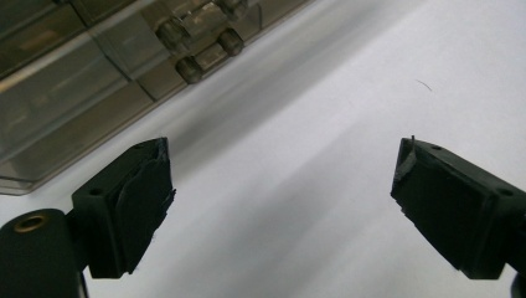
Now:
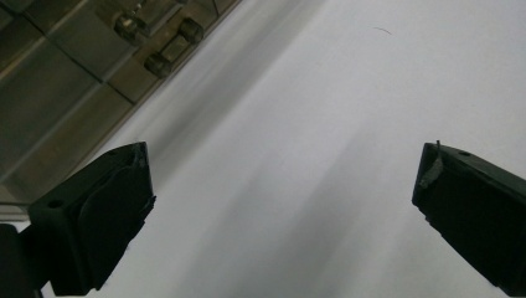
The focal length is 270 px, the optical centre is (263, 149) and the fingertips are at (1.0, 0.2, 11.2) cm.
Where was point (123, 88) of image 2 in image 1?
[148, 85]
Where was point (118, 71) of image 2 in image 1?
[149, 71]
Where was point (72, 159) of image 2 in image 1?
[81, 143]
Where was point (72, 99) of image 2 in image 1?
[95, 91]
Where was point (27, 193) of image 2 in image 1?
[29, 169]
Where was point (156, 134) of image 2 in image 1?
[175, 132]
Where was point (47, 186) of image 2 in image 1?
[49, 165]
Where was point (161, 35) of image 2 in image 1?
[201, 42]
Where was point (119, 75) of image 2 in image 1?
[149, 74]
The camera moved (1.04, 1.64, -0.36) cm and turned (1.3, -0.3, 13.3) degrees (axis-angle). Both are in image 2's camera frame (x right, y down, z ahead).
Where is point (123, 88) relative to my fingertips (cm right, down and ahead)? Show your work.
Same point in image 1: (148, 85)
Lens distortion: small
With the camera's turn undone = (148, 85) rotated by (-1.3, 0.3, -13.3) degrees = (139, 119)
Disparity in y = 119 - 88 = 31 px
Pixels from centre = 119 - 149 = -30 px
Depth = (focal length * move down - pixels from centre * move ahead) / disparity = (270 * 1.64 - (-30) * (-0.36)) / 31 = (442.8 - 10.8) / 31 = 432 / 31 = 13.9 cm
Right of the camera = (x - centre x) * depth / focal length = (123 - 263) * 13.9 / 270 = -7.2 cm
Down from the camera = (y - centre y) * depth / focal length = (88 - 149) * 13.9 / 270 = -3.1 cm
Offset = (right, down, depth) - fingertips = (-7.2, -3.1, 13.9) - (1.0, 0.2, 11.2) = (-8.2, -3.3, 2.7) cm
Between the fingers? no
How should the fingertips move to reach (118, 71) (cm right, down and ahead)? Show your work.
Same point in image 1: (149, 71)
Lens distortion: small
With the camera's turn undone = (149, 71) rotated by (-1.3, 0.3, -13.3) degrees = (137, 106)
Disparity in y = 106 - 71 = 35 px
Pixels from centre = 106 - 149 = -43 px
Depth = (focal length * move down - pixels from centre * move ahead) / disparity = (270 * 1.64 - (-43) * (-0.36)) / 35 = (442.8 - 15.48) / 35 = 427.32 / 35 = 12.2 cm
Right of the camera = (x - centre x) * depth / focal length = (118 - 263) * 12.2 / 270 = -6.6 cm
Down from the camera = (y - centre y) * depth / focal length = (71 - 149) * 12.2 / 270 = -3.5 cm
Offset = (right, down, depth) - fingertips = (-6.6, -3.5, 12.2) - (1.0, 0.2, 11.2) = (-7.6, -3.7, 1.0) cm
Between the fingers? no
